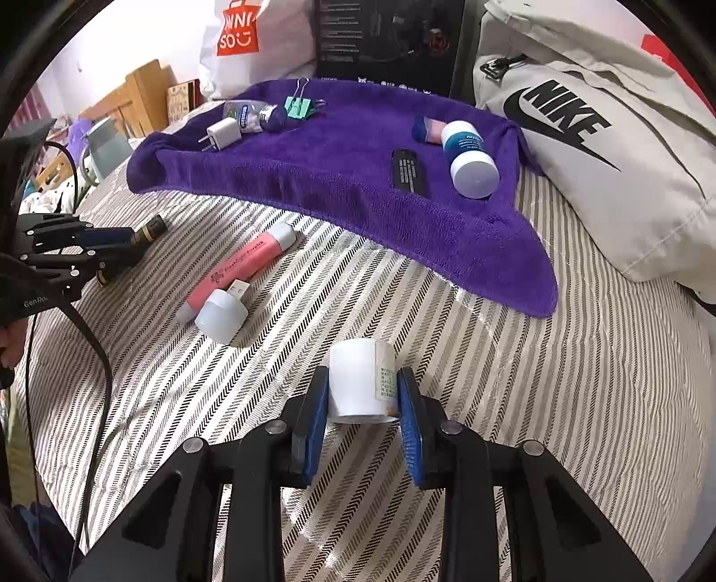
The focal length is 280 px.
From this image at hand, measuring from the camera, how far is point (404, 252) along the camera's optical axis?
0.160m

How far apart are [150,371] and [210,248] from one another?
0.304 ft

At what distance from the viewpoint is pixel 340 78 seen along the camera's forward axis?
31.1 cm

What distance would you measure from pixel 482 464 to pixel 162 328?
176mm

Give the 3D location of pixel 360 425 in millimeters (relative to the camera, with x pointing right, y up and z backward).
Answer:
(-1, -55, -116)

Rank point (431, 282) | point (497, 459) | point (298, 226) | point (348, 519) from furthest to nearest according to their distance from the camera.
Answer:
point (298, 226), point (431, 282), point (348, 519), point (497, 459)

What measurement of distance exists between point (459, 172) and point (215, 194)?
0.194 m

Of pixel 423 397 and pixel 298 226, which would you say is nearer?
pixel 423 397

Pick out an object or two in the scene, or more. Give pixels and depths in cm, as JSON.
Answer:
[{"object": "white jar", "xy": [360, 385], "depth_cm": 9.8}, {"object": "blue-and-white bottle", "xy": [470, 156], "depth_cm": 16.3}]

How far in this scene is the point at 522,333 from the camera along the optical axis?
0.138m

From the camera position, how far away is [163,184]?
20.9 centimetres

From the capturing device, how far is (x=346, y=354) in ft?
0.345

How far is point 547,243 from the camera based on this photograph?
0.177 meters

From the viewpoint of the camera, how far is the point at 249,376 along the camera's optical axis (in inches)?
4.96

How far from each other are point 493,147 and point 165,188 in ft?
1.085

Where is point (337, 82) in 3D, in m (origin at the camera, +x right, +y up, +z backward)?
(-0.033, 0.274, -0.259)

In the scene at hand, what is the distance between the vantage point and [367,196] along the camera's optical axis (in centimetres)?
14.2

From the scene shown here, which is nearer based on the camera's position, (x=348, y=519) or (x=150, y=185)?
(x=348, y=519)
